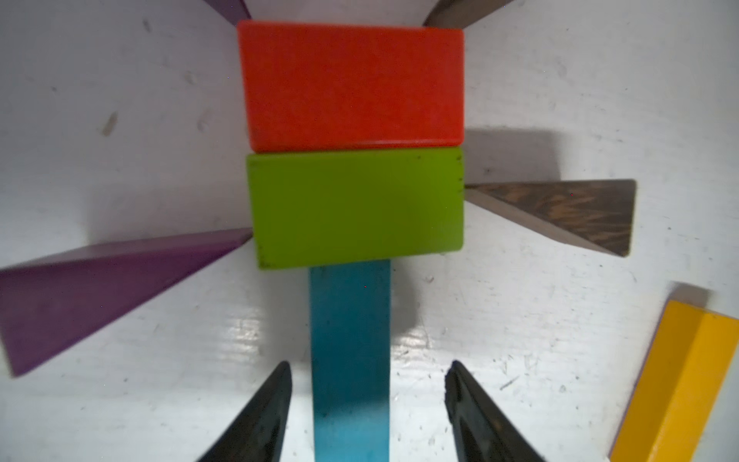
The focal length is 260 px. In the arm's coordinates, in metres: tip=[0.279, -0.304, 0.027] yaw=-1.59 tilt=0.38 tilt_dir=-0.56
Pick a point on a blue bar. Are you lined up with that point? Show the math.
Blue bar: pixel (350, 352)
Spot straight below the gripper: (367, 371)
Offset right in the picture ~ -0.006 m
Offset up in the picture ~ 0.008 m
Picture right, in the arm's axes = (cos(yaw), sin(yaw)) = (cos(-1.59), sin(-1.59)) = (-0.019, -1.000)
Picture up, in the arm's axes = (-sin(yaw), cos(yaw)) = (1.000, -0.019)
Move = offset right * picture right + offset up * picture up = -0.006 * (-0.019, -1.000) + 0.008 * (1.000, -0.019) = (0.008, 0.006) m
Target = tip + move = (0.279, -0.304) + (0.008, 0.006) = (0.287, -0.298) m
Length of the move = sqrt(0.008**2 + 0.006**2) = 0.010 m
Lined up (within 0.02 m)? 0.010 < 0.02, so yes
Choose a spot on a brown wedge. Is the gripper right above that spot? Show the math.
Brown wedge: pixel (567, 212)
Spot straight below the gripper: (367, 371)
Offset right in the picture ~ 0.064 m
Offset up in the picture ~ 0.055 m
Picture right, in the arm's axes = (cos(yaw), sin(yaw)) = (cos(-1.59), sin(-1.59)) = (-0.019, -1.000)
Picture up, in the arm's axes = (-sin(yaw), cos(yaw)) = (1.000, -0.019)
Move = offset right * picture right + offset up * picture up = 0.064 * (-0.019, -1.000) + 0.055 * (1.000, -0.019) = (0.054, -0.065) m
Target = tip + move = (0.279, -0.304) + (0.054, -0.065) = (0.333, -0.369) m
Length of the move = sqrt(0.054**2 + (-0.065)**2) = 0.085 m
Lined up (within 0.02 m)? 0.085 >= 0.02, so no
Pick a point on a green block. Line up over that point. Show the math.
Green block: pixel (355, 207)
Spot straight below the gripper: (367, 371)
Offset right in the picture ~ -0.006 m
Offset up in the picture ~ 0.058 m
Picture right, in the arm's axes = (cos(yaw), sin(yaw)) = (cos(-1.59), sin(-1.59)) = (-0.019, -1.000)
Picture up, in the arm's axes = (-sin(yaw), cos(yaw)) = (1.000, -0.019)
Move = offset right * picture right + offset up * picture up = -0.006 * (-0.019, -1.000) + 0.058 * (1.000, -0.019) = (0.058, 0.005) m
Target = tip + move = (0.279, -0.304) + (0.058, 0.005) = (0.337, -0.299) m
Length of the move = sqrt(0.058**2 + 0.005**2) = 0.058 m
Lined up before moving (within 0.02 m)? 0.058 >= 0.02, so no
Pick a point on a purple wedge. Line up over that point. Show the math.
Purple wedge: pixel (100, 288)
Spot straight below the gripper: (367, 371)
Offset right in the picture ~ -0.071 m
Offset up in the picture ~ 0.040 m
Picture right, in the arm's axes = (cos(yaw), sin(yaw)) = (cos(-1.59), sin(-1.59)) = (-0.019, -1.000)
Picture up, in the arm's axes = (-sin(yaw), cos(yaw)) = (1.000, -0.019)
Move = offset right * picture right + offset up * picture up = -0.071 * (-0.019, -1.000) + 0.040 * (1.000, -0.019) = (0.041, 0.070) m
Target = tip + move = (0.279, -0.304) + (0.041, 0.070) = (0.320, -0.234) m
Length of the move = sqrt(0.041**2 + 0.070**2) = 0.081 m
Lined up before moving (within 0.02 m)? 0.081 >= 0.02, so no
